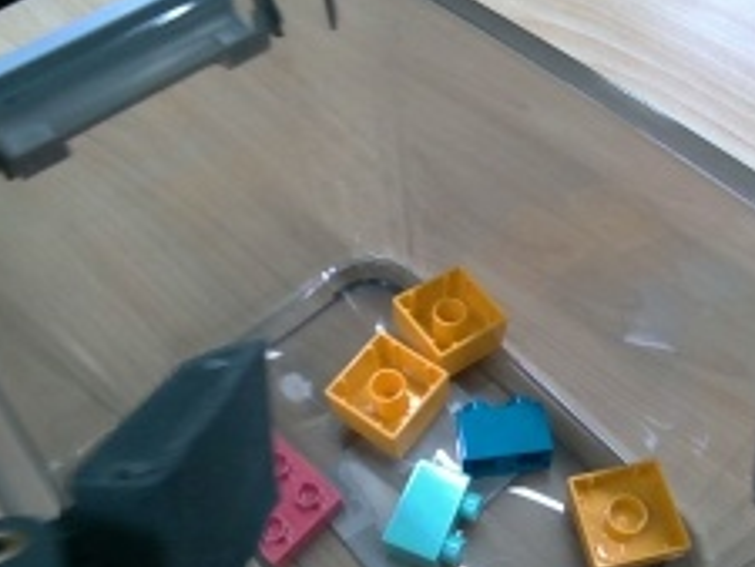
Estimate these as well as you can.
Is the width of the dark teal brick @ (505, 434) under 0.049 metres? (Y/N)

Y

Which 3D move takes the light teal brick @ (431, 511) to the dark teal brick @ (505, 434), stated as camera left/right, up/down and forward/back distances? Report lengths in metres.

right by 0.025 metres, up by 0.024 metres and forward by 0.014 metres

